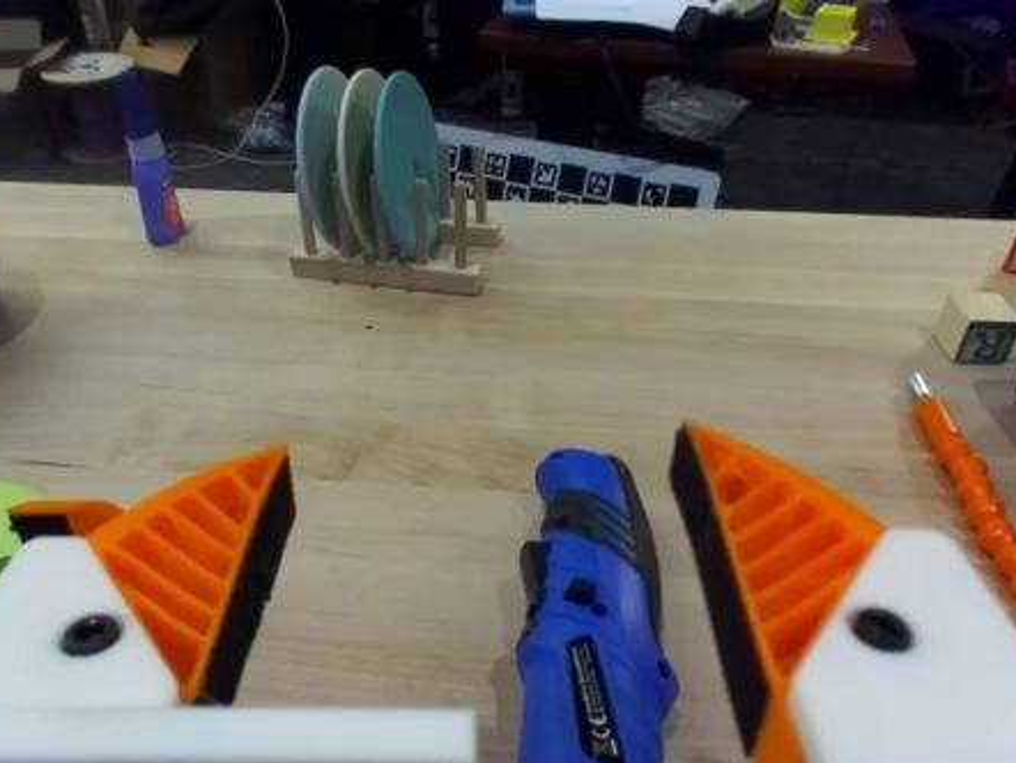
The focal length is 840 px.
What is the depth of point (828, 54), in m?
1.35
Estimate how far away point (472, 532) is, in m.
0.39
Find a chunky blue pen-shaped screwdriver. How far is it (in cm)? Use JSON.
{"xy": [594, 619], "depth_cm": 30.0}
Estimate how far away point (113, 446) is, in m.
0.43
